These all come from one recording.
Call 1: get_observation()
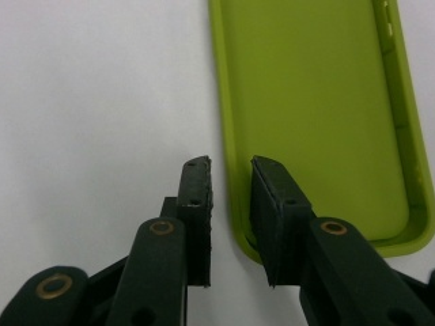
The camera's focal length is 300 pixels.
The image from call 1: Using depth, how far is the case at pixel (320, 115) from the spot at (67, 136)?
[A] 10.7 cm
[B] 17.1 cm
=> A
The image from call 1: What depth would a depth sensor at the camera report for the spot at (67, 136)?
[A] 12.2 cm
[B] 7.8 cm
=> A
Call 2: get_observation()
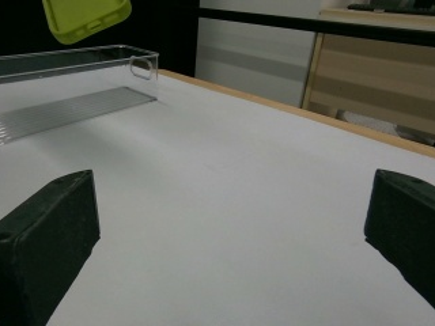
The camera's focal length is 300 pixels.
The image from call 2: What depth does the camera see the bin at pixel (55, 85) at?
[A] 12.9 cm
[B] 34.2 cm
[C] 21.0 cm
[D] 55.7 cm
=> B
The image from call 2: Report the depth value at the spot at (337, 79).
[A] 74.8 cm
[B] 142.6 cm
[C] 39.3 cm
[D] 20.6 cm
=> B
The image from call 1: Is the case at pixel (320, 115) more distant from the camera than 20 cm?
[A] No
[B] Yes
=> A
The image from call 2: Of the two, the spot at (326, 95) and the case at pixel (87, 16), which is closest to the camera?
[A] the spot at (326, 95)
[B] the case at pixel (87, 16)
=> B
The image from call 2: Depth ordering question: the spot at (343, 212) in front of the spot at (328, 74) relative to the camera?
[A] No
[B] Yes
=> B
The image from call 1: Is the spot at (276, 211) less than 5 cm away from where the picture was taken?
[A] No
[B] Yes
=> A
